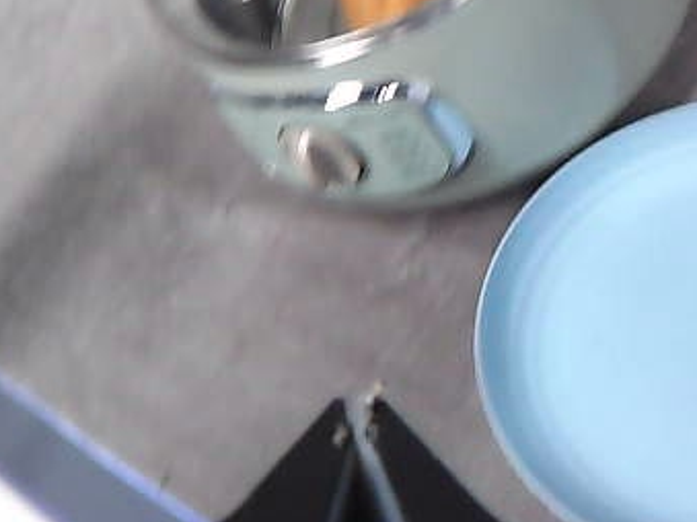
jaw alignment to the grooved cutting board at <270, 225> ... not in this picture
the pale green steamer at <506, 42> offset from fingertips along pointing direction ... 25.1 cm
